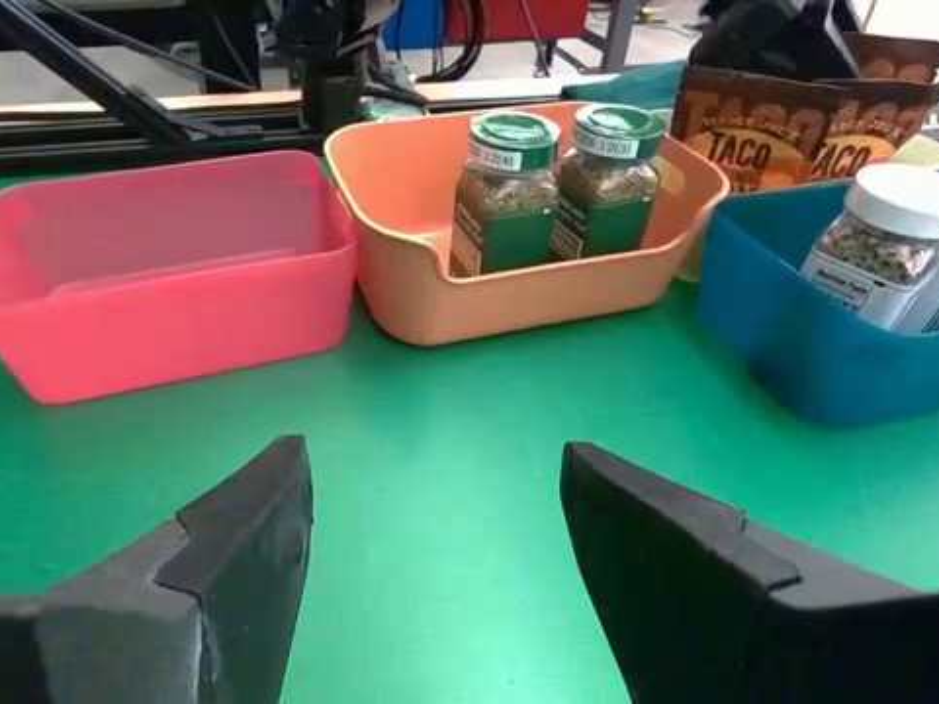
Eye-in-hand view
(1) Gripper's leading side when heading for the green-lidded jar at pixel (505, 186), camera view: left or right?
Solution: Right.
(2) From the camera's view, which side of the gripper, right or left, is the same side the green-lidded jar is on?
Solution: Right.
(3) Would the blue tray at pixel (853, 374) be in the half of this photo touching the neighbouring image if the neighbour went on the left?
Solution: No.
